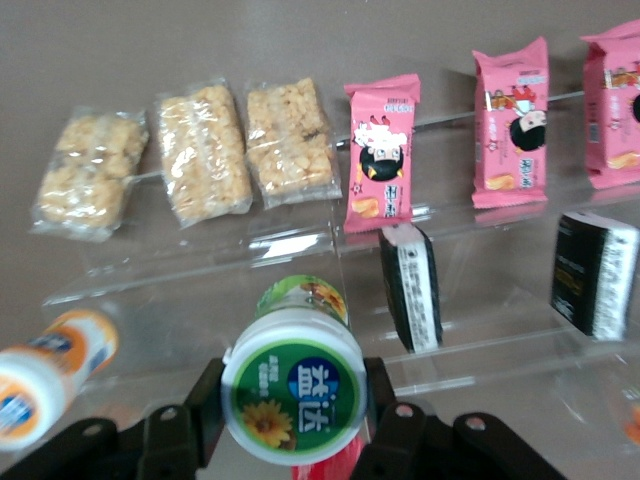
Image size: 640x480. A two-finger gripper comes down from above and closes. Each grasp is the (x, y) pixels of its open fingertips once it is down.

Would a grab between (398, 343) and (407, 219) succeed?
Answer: Yes

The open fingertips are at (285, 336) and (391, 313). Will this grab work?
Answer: No

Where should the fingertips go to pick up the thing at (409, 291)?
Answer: [[370, 289], [444, 275]]

